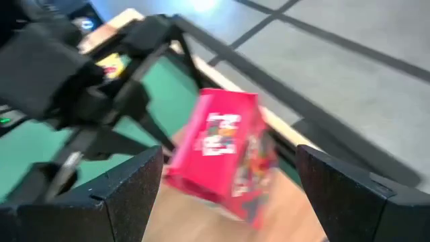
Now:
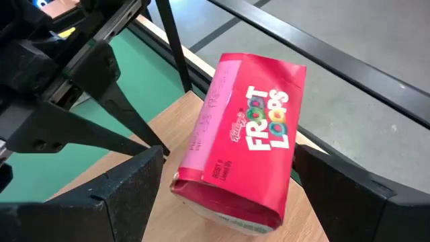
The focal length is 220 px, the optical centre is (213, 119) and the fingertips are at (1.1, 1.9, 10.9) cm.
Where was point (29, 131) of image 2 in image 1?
[94, 146]
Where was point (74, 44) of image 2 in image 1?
[120, 83]
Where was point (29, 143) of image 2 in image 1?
[94, 154]
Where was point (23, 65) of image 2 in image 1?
[90, 104]
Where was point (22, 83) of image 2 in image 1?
[91, 114]
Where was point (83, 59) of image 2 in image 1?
[127, 94]
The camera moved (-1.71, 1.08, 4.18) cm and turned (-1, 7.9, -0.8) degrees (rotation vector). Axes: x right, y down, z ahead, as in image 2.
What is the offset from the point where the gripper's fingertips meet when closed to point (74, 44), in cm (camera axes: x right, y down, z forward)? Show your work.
Match in image 1: (120, 83)
Lens distortion: small
Without the rotation = (120, 83) rotated by (1, -7.9, 0.8) degrees = (82, 75)
Disparity in y = 75 - 44 = 31 px
Pixels from centre = 75 - 119 = -44 px
Depth = (focal length * move down - pixels from centre * move ahead) / disparity = (220 * 1.08 - (-44) * 4.18) / 31 = (237.6 - (-183.92)) / 31 = 421.52 / 31 = 13.6 cm
Right of the camera = (x - centre x) * depth / focal length = (74 - 213) * 13.6 / 220 = -8.6 cm
Down from the camera = (y - centre y) * depth / focal length = (44 - 119) * 13.6 / 220 = -4.6 cm
Offset = (right, down, depth) - fingertips = (-8.6, -4.6, 13.6) - (1.1, 1.9, 10.9) = (-9.7, -6.5, 2.7) cm
Would closing now pinch that exact spot? no
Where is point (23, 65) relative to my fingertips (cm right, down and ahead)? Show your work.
Match in image 1: (90, 104)
Lens distortion: small
Without the rotation = (90, 104) rotated by (1, -7.9, 0.8) degrees = (47, 96)
Disparity in y = 96 - 65 = 31 px
Pixels from centre = 96 - 119 = -23 px
Depth = (focal length * move down - pixels from centre * move ahead) / disparity = (220 * 1.08 - (-23) * 4.18) / 31 = (237.6 - (-96.14)) / 31 = 333.74 / 31 = 10.8 cm
Right of the camera ~ -9.5 cm
Down from the camera ~ -2.7 cm
Offset = (right, down, depth) - fingertips = (-9.5, -2.7, 10.8) - (1.1, 1.9, 10.9) = (-10.6, -4.6, -0.1) cm
Would closing now pinch that exact spot? no
